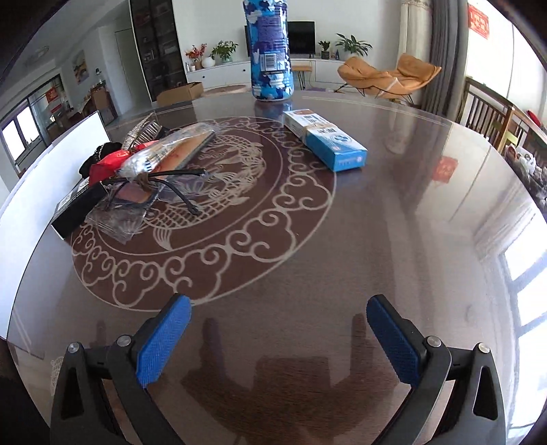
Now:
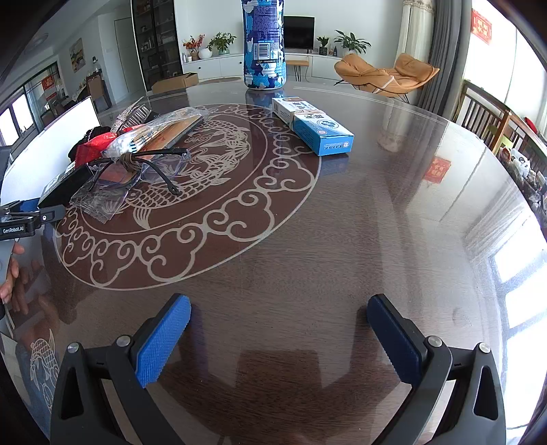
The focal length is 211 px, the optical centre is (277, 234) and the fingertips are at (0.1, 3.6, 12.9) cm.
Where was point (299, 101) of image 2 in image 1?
[310, 113]
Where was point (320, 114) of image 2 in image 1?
[332, 128]
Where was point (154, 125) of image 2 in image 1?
[167, 143]
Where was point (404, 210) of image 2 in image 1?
[414, 212]
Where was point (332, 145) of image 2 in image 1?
[346, 160]
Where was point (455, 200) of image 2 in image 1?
[463, 199]
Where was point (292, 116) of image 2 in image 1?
[305, 130]
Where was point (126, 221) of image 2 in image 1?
[146, 242]
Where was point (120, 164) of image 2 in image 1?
[136, 184]
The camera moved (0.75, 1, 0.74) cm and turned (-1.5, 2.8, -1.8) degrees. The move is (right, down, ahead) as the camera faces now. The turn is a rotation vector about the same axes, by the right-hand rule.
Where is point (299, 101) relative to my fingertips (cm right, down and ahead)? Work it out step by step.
In image 1: (310, 113)
Lens distortion: too large to triangulate
Depth ≈ 24.5 cm
Right of the camera ≈ 3.1 cm
Down from the camera ≈ -18.2 cm
From the fingertips = (right, down, depth) - fingertips = (3.1, -18.2, 24.5) - (0.1, 3.6, 12.9) = (3.0, -21.8, 11.6) cm
Between the fingers? no
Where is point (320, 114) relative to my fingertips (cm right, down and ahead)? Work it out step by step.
In image 1: (332, 128)
Lens distortion: too large to triangulate
Depth ≈ 21.5 cm
Right of the camera ≈ 5.1 cm
Down from the camera ≈ -14.1 cm
From the fingertips = (right, down, depth) - fingertips = (5.1, -14.1, 21.5) - (0.1, 3.6, 12.9) = (5.0, -17.7, 8.6) cm
Between the fingers? no
